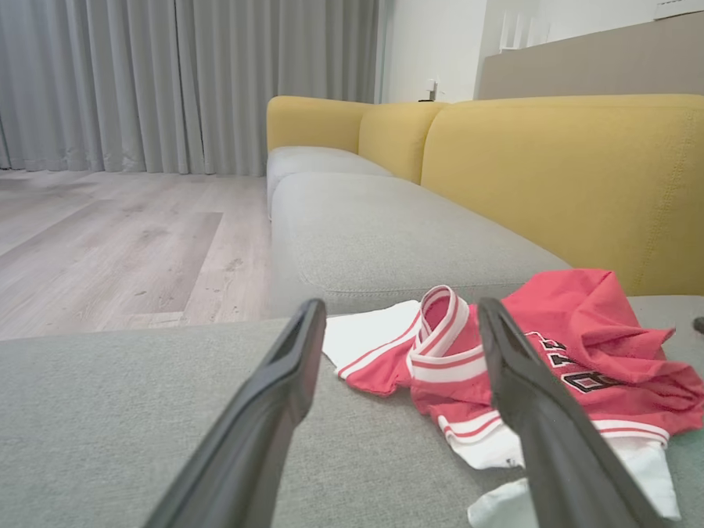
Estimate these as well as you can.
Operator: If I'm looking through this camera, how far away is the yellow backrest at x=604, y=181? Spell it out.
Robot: Twenty-eight inches
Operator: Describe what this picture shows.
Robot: A gripper's two dark fingers reach toward a crumpled red and white garment on a grey sofa with yellow backrests, with wood-look flooring and grey curtains behind.
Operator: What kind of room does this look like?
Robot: A living room
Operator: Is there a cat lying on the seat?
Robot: No, there is no cat on the seat.
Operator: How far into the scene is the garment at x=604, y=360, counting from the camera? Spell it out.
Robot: Ten inches
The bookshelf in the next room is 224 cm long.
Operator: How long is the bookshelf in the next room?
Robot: The bookshelf in the next room is 224 cm long.
